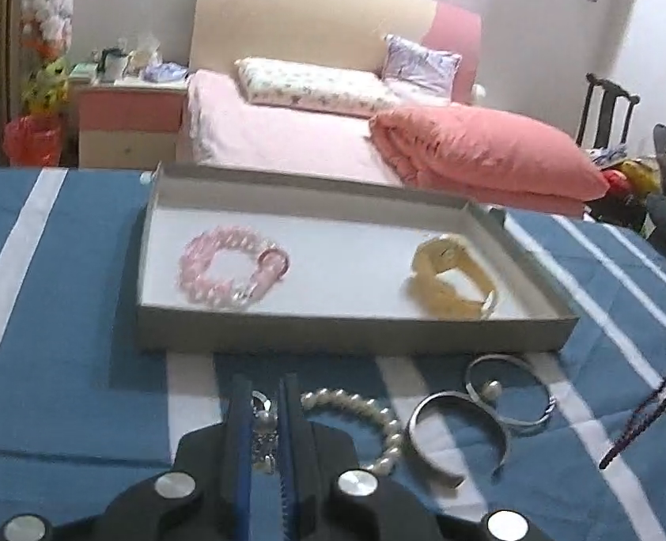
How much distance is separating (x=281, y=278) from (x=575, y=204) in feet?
4.651

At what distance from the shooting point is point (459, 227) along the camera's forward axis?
0.505 meters

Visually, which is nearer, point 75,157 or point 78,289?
point 78,289

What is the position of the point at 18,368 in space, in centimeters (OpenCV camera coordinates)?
(-17.3, 5.5, 22.6)

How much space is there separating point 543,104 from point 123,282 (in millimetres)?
3052

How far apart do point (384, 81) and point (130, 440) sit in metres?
2.233

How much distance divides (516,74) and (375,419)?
2.845m

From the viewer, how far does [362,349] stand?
0.997 ft

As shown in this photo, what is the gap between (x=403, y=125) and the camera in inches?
59.01

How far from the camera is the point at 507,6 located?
2.336 meters

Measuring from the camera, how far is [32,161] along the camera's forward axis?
5.327 ft

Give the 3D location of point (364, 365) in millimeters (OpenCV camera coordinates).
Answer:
(20, 60, 303)

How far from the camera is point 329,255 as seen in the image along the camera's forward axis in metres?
0.405

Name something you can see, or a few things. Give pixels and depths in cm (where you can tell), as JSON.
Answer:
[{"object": "silver cuff bangle", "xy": [456, 436]}, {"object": "thin silver bangle", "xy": [512, 397]}, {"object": "white pearl bracelet", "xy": [367, 412]}, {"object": "grey tray", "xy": [346, 330], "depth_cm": 28.9}, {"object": "pink bead bracelet", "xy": [231, 266]}, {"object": "yellow watch", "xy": [452, 278]}]

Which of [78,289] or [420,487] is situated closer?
[420,487]

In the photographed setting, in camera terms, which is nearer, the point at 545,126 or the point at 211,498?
the point at 211,498

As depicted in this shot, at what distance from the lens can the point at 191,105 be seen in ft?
5.739

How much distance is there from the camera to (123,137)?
5.967ft
